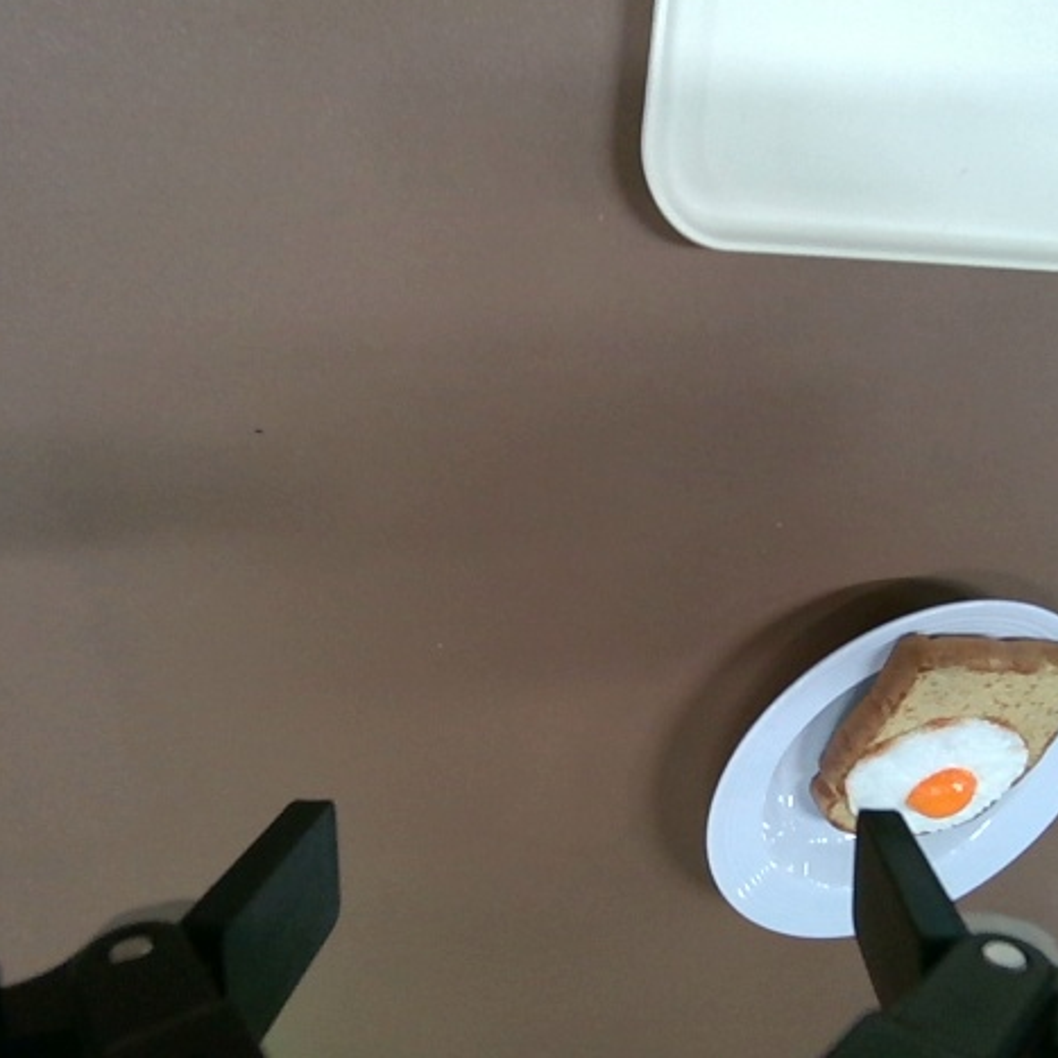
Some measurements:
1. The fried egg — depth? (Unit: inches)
16.6 inches
